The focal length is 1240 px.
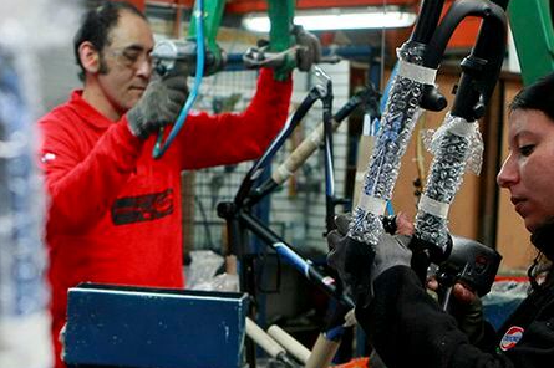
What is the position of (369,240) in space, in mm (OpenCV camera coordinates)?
(123, 75, 1651)

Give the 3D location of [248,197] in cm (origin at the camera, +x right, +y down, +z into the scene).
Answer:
(-10, 4, 418)

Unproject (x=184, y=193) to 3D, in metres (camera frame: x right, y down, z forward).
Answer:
(-0.56, 0.06, 7.52)

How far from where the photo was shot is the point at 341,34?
290 inches

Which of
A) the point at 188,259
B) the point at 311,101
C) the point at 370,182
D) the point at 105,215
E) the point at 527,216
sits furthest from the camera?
the point at 188,259

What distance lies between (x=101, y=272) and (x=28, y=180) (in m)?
2.25

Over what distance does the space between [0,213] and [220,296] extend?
5.47 feet

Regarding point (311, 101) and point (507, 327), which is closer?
point (507, 327)

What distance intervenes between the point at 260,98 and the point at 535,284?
128 cm

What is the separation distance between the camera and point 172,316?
2248 mm

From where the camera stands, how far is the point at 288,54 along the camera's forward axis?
3.02m

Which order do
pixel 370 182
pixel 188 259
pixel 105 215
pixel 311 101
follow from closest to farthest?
pixel 370 182 < pixel 105 215 < pixel 311 101 < pixel 188 259

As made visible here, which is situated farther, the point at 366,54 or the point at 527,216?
the point at 366,54

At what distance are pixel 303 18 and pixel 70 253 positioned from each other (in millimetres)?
4293

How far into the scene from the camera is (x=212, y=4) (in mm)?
3109

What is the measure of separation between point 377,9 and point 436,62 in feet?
17.5

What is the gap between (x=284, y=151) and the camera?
298 inches

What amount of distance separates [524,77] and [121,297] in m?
0.86

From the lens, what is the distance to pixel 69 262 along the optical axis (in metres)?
2.86

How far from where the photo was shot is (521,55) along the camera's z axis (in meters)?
2.33

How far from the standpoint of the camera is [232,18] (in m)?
7.75

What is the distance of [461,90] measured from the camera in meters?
1.78

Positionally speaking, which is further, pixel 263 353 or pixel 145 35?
pixel 263 353
